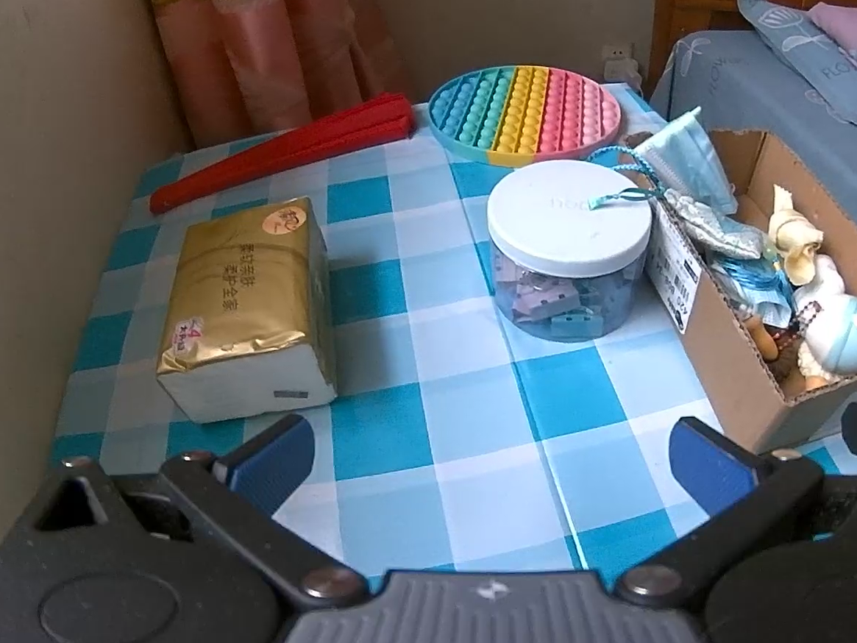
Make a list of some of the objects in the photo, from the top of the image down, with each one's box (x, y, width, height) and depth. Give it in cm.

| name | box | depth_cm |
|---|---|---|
| rainbow pop-it toy | [430, 65, 191, 103] | 52.6 |
| blue face mask | [634, 107, 104, 109] | 35.7 |
| clear plastic jar | [487, 160, 165, 181] | 29.7 |
| gold tissue pack | [157, 199, 179, 224] | 27.6 |

